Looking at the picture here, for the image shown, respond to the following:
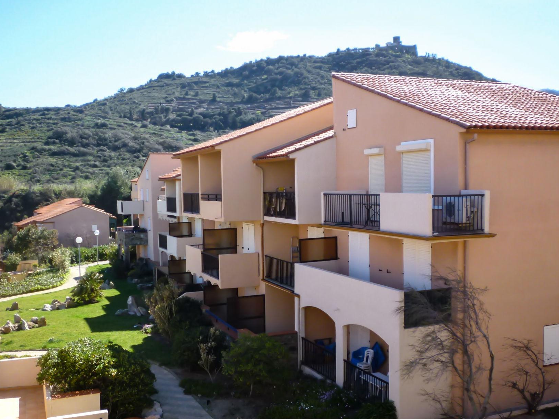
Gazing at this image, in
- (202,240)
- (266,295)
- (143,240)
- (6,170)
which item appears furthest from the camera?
(6,170)

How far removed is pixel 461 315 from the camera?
44.6 feet

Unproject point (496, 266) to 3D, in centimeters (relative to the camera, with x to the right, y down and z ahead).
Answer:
(557, 146, 1388)

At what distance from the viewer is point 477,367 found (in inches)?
517

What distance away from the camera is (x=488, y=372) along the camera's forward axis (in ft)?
45.3

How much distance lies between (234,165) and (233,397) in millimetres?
9096

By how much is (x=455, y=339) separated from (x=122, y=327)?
57.0 feet

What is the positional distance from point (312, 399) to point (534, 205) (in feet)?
26.0

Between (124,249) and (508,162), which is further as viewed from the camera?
(124,249)

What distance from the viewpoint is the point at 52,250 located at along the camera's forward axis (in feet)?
151

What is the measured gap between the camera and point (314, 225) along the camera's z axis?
18.7 meters

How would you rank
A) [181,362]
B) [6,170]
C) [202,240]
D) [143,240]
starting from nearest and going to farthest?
[181,362] → [202,240] → [143,240] → [6,170]

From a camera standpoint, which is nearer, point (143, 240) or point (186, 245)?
point (186, 245)

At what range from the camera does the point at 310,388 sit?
15.8 metres

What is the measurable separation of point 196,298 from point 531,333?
15.6 meters

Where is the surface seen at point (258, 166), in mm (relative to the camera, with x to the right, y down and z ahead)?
(-871, -1748, 21606)

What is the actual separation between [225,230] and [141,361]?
10026 millimetres

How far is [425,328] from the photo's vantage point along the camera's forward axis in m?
13.2

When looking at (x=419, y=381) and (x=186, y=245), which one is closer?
(x=419, y=381)

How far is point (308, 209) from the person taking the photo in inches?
746

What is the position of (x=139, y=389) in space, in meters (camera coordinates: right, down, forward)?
(-3.96, 5.09, 14.81)

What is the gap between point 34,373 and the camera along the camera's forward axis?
16681 mm

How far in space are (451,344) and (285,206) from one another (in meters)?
8.71
